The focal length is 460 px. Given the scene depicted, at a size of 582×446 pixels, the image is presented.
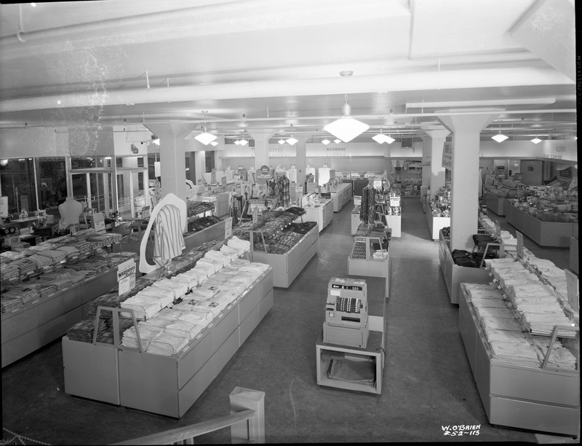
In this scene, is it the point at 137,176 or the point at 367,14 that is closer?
the point at 367,14

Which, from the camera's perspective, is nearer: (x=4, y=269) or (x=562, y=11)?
(x=562, y=11)

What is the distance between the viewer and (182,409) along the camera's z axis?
16.7ft

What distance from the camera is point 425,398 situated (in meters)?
5.50

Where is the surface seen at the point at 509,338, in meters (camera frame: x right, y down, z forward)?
(2.48, 1.31, 5.16)

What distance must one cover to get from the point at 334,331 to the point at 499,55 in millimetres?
3680

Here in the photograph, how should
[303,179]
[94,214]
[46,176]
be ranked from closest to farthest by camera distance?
[46,176] < [94,214] < [303,179]

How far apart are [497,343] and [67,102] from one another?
17.7 ft

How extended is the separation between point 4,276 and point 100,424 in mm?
1893

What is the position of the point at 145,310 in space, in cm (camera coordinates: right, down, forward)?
(-172, 103, 537)

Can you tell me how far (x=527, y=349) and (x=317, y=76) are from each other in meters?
4.05

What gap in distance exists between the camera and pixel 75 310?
743cm

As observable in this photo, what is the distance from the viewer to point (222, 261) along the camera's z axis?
299 inches

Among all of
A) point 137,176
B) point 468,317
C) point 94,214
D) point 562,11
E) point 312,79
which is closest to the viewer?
point 562,11

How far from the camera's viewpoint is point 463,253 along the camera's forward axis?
9.41 metres

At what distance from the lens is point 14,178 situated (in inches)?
139

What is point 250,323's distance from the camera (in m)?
7.26

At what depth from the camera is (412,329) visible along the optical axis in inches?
301

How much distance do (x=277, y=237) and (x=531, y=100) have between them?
235 inches

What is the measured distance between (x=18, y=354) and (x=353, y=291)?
15.7 ft

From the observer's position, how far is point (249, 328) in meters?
7.19

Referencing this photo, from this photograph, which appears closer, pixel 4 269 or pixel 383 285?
pixel 4 269

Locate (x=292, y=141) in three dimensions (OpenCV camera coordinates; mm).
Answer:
(82, -3650, 20484)
